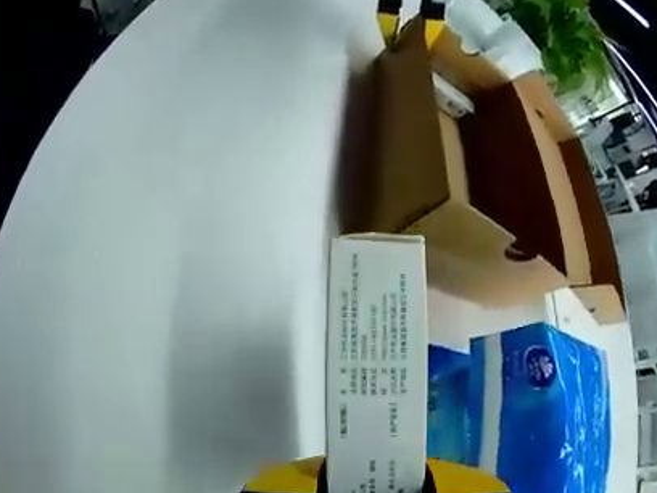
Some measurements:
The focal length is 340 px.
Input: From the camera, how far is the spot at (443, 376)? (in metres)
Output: 0.177 metres
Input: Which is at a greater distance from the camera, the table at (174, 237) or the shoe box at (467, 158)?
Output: the shoe box
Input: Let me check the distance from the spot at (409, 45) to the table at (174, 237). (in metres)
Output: 0.284 metres
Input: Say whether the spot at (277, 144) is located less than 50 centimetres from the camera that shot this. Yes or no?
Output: yes
